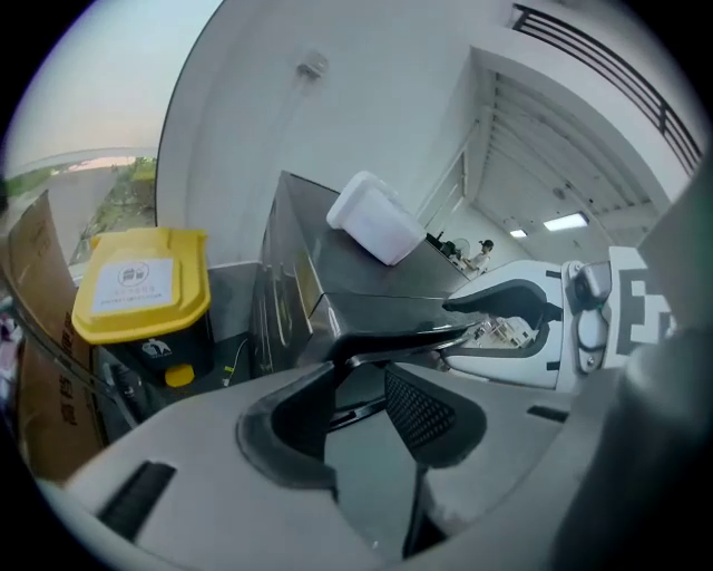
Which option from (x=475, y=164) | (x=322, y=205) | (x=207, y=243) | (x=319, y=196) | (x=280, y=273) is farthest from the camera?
(x=475, y=164)

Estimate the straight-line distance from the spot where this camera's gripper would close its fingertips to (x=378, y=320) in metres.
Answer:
0.030

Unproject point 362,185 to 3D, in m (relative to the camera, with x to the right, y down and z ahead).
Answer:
(0.004, -0.104, 0.165)

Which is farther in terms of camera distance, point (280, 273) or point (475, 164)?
point (475, 164)

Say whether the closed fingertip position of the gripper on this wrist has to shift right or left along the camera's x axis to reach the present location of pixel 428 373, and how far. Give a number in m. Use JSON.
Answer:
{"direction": "right", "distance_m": 0.027}

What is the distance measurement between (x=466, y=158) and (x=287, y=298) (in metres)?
3.495

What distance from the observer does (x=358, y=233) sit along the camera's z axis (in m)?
0.192

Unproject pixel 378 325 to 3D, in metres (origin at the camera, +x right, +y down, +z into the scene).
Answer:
(0.014, 0.032, 0.123)

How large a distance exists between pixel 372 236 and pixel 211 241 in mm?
711

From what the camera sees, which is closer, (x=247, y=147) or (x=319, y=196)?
(x=319, y=196)

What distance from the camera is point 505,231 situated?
3876mm

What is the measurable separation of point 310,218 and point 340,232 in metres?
0.043

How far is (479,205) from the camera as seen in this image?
4.093 meters

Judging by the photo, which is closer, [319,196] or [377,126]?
[319,196]

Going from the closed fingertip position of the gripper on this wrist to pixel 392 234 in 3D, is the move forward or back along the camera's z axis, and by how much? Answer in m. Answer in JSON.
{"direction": "forward", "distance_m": 0.070}

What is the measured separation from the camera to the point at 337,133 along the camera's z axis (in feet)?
1.958

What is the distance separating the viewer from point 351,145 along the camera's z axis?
27.50 inches

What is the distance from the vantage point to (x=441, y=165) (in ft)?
5.109

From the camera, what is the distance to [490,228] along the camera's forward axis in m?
4.074

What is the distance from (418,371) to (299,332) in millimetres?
96

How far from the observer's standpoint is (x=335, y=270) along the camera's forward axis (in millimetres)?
140

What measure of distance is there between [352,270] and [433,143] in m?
1.686

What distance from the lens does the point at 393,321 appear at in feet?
0.438

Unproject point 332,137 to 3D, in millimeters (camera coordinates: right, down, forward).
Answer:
(-117, -642, 602)

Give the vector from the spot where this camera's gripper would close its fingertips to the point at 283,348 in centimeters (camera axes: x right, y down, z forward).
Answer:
(-8.4, 1.3, 4.5)

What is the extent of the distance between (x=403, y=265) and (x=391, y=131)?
1026mm

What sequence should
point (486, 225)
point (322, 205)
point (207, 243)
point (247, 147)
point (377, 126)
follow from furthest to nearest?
point (486, 225), point (377, 126), point (207, 243), point (247, 147), point (322, 205)
